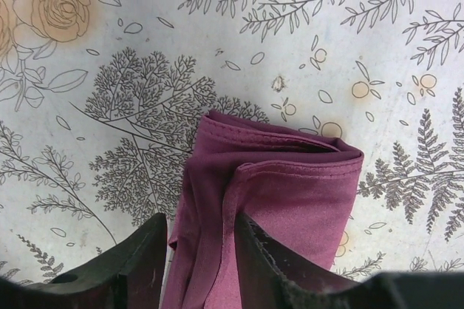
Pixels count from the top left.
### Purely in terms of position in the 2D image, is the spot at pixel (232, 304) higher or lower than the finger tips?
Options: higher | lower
lower

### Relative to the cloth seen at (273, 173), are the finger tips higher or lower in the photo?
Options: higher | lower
lower

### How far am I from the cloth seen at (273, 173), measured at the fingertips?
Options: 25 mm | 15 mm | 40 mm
40 mm

